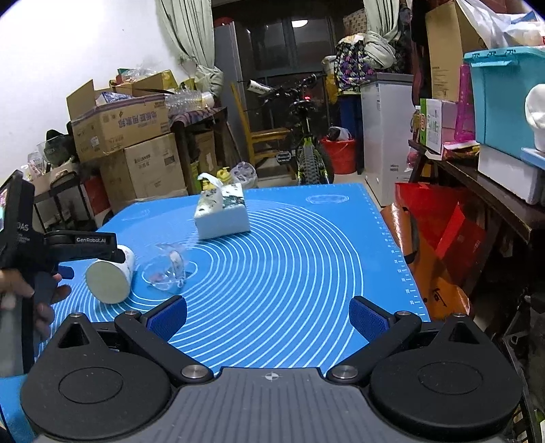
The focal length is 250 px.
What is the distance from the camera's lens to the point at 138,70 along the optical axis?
141.4 cm

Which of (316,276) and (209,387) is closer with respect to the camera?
(209,387)

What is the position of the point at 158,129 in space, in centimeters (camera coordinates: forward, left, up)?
(115.1, 61.1, 57.7)

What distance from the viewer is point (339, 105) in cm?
206.8

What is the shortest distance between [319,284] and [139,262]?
0.302m

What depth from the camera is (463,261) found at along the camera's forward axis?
631 mm

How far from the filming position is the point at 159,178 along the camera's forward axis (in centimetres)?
120.0

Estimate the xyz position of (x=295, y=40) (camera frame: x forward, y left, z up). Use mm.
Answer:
(2421, -260, 2441)

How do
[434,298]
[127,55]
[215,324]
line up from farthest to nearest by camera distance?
[127,55], [434,298], [215,324]

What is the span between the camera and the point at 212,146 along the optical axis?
178.0 centimetres

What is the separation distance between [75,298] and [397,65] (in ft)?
7.726

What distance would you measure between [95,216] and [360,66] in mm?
2143

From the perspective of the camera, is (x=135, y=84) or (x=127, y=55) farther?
(x=127, y=55)

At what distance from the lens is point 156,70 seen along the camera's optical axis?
158.3 cm

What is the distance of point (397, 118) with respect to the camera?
1.188 m

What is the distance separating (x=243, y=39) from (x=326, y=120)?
1.336 meters

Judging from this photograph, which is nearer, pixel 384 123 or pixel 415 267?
pixel 415 267

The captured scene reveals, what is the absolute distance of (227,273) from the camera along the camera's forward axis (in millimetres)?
342

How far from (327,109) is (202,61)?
4.856 feet

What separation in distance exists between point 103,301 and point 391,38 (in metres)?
2.192

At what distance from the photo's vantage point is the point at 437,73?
715mm

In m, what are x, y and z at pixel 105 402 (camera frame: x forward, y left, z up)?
(0.037, 0.037, -0.036)

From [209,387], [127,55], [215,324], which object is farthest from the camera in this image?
[127,55]
